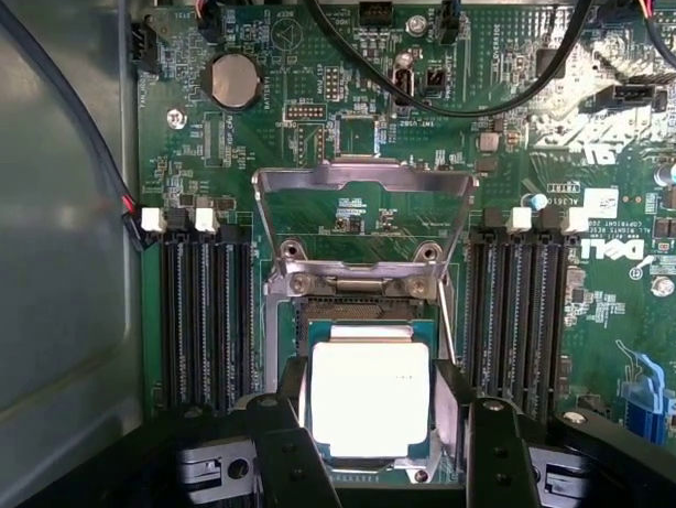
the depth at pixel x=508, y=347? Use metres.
0.175m, roughly.
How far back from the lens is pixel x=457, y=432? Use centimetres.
11.2cm or so.
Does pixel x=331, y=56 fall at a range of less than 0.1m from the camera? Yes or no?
No
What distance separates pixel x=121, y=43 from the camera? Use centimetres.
It's roughly 16.6cm from the lens.
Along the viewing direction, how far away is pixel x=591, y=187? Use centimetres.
17.2cm.
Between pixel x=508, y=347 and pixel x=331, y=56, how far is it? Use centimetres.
roughly 13.6cm
